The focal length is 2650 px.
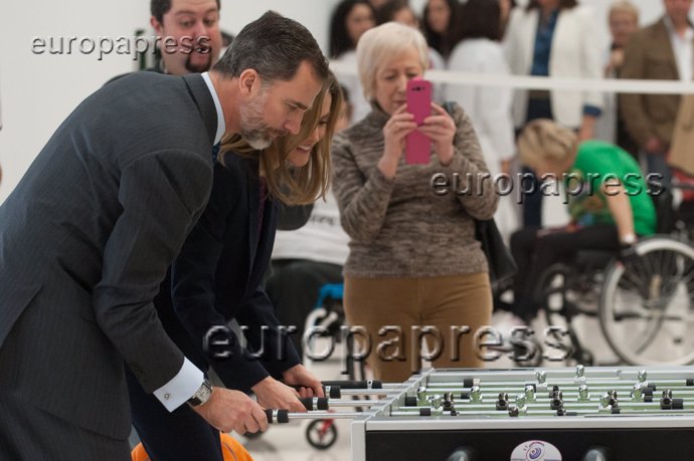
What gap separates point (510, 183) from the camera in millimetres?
9570

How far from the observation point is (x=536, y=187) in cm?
1184

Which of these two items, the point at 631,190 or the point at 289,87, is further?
the point at 631,190

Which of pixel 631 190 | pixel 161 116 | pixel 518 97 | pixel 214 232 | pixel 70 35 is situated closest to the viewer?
pixel 161 116

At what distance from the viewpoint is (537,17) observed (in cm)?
1273

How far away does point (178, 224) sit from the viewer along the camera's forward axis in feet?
13.1

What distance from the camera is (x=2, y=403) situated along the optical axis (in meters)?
4.04

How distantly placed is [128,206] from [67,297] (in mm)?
204

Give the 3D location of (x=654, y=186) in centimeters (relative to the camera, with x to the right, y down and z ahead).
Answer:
(96, -14, 831)

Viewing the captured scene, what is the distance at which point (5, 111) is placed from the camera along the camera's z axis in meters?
7.39

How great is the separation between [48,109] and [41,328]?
139 inches

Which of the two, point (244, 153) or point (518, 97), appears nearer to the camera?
point (244, 153)

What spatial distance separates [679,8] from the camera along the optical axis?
1266cm

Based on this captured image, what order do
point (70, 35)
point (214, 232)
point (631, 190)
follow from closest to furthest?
point (214, 232), point (70, 35), point (631, 190)

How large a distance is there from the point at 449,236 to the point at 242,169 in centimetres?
150

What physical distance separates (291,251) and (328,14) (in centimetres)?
189

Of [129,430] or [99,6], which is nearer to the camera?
[129,430]

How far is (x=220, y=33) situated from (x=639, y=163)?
6.01m

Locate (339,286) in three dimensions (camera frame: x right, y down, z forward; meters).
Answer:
(-0.03, 0.20, 9.37)

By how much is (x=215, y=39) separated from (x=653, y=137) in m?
6.56

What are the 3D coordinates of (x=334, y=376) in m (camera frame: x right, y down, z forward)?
(-0.05, 0.59, 10.73)

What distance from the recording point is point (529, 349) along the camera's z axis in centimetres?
934

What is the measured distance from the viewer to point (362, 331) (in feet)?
21.9
